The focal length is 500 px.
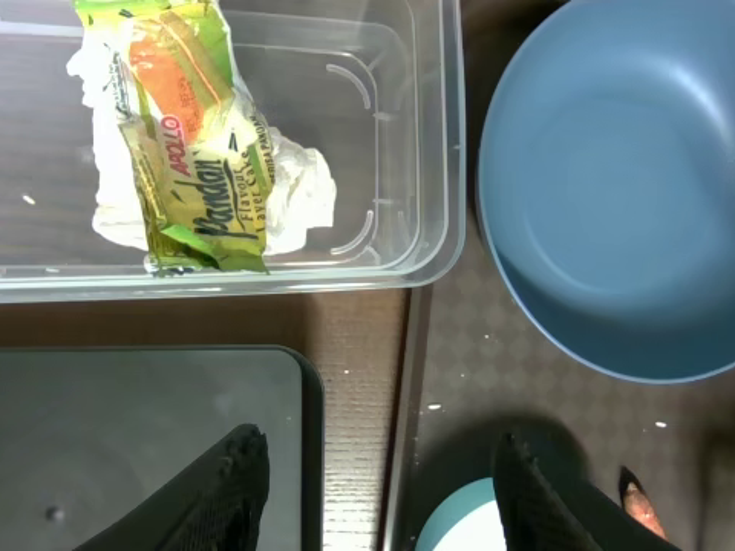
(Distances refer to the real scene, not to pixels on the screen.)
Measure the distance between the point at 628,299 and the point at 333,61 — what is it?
0.219 meters

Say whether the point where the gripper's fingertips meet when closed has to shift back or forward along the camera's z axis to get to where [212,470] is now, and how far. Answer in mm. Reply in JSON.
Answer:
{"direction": "back", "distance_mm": 21}

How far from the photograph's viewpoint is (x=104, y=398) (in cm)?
26.0

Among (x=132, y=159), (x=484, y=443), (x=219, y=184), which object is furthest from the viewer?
(x=484, y=443)

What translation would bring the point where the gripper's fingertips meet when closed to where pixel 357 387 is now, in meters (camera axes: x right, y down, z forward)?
(-0.007, 0.029, 0.183)

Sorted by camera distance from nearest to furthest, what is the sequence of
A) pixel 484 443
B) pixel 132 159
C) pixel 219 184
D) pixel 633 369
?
pixel 132 159
pixel 219 184
pixel 633 369
pixel 484 443

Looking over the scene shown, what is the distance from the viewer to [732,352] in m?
0.251

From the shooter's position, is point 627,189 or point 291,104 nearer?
point 291,104

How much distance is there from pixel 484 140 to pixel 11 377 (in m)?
0.264

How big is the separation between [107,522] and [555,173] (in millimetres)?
310

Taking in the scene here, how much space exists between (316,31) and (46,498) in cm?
28.2

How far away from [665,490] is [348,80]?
312mm

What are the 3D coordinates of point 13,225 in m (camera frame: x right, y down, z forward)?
(-0.178, -0.025, 0.251)

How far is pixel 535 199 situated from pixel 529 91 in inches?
2.36

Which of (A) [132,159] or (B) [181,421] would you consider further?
(B) [181,421]

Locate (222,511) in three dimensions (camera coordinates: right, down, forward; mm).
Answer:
(-21, 34, 71)

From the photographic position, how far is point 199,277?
7.03 inches

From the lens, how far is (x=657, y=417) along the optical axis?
0.986ft

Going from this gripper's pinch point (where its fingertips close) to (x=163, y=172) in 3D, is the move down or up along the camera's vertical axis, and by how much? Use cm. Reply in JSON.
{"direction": "up", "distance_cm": 7.4}

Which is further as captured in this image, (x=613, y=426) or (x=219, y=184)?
(x=613, y=426)

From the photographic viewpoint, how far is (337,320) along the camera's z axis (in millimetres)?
276

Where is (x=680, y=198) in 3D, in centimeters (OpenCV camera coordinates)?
(19.2, -4.8, 29.9)

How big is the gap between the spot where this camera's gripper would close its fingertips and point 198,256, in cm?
11.2

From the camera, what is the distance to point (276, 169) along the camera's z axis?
0.716 feet

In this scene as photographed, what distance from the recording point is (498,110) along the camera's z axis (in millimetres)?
249

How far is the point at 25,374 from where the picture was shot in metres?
0.255

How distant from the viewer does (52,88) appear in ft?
0.828
